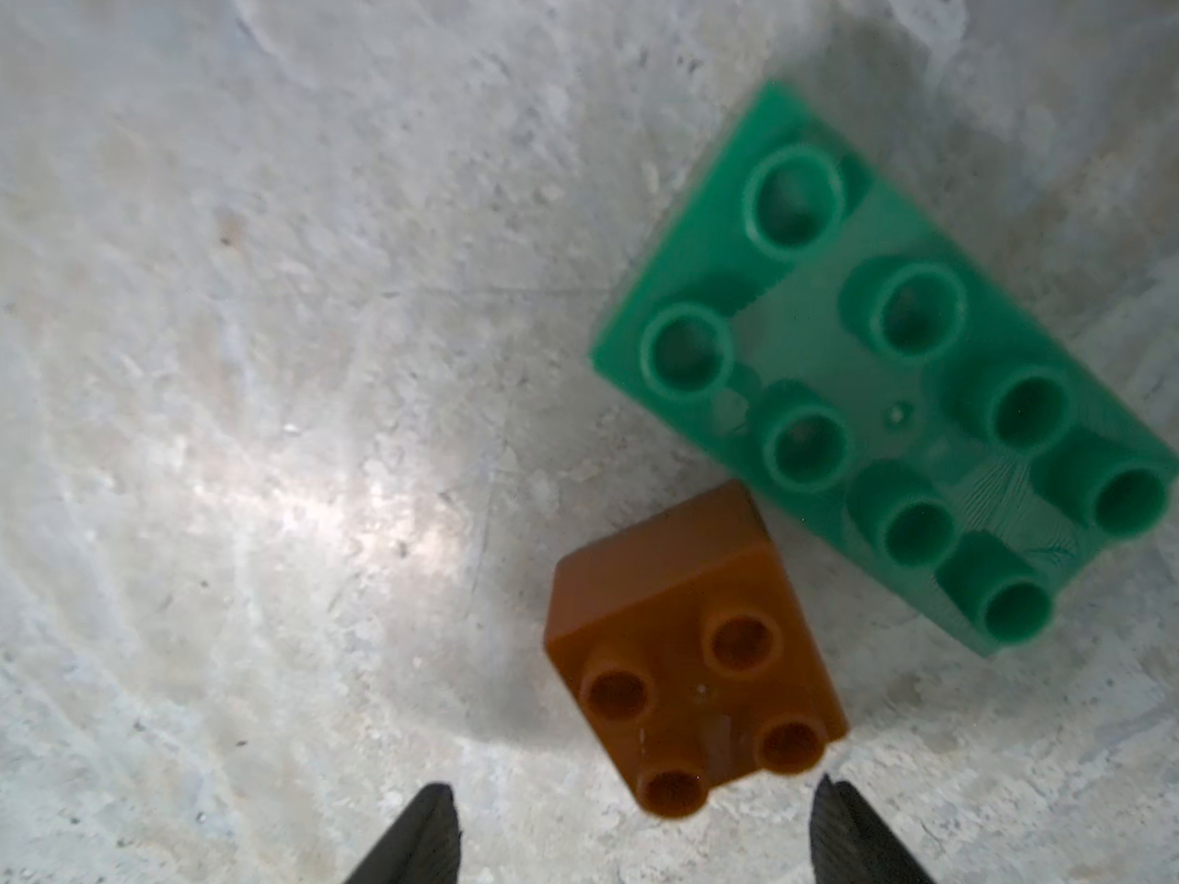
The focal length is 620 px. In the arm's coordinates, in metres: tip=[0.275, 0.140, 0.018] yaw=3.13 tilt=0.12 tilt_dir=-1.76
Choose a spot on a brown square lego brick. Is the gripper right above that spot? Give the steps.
Brown square lego brick: at (682, 652)
Going straight down, the gripper lands at: (618, 736)
Error right in the picture: about 0.008 m
Error up in the picture: about 0.033 m
Picture right, in the arm's axes = (cos(yaw), sin(yaw)) = (cos(3.13), sin(3.13)) = (-1.000, 0.012)
Picture up, in the arm's axes = (-sin(yaw), cos(yaw)) = (-0.012, -1.000)
Move = error right * picture right + error up * picture up = 0.008 * (-1.000, 0.012) + 0.033 * (-0.012, -1.000) = (-0.008, -0.033) m
New position = tip + move = (0.275, 0.140) + (-0.008, -0.033) = (0.267, 0.107) m
Distance to move = sqrt((-0.008)^2 + (-0.033)^2) = 0.034 m
Lined up (within 0.02 m)? 0.034 >= 0.02, so no
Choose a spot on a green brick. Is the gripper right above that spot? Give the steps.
Green brick: at (811, 335)
Going straight down, the gripper lands at: (618, 736)
Error right in the picture: about 0.020 m
Error up in the picture: about 0.070 m
Picture right, in the arm's axes = (cos(yaw), sin(yaw)) = (cos(3.13), sin(3.13)) = (-1.000, 0.012)
Picture up, in the arm's axes = (-sin(yaw), cos(yaw)) = (-0.012, -1.000)
Move = error right * picture right + error up * picture up = 0.020 * (-1.000, 0.012) + 0.070 * (-0.012, -1.000) = (-0.021, -0.070) m
New position = tip + move = (0.275, 0.140) + (-0.021, -0.070) = (0.254, 0.070) m
Distance to move = sqrt((-0.021)^2 + (-0.070)^2) = 0.073 m
Lined up (within 0.02 m)? 0.073 >= 0.02, so no
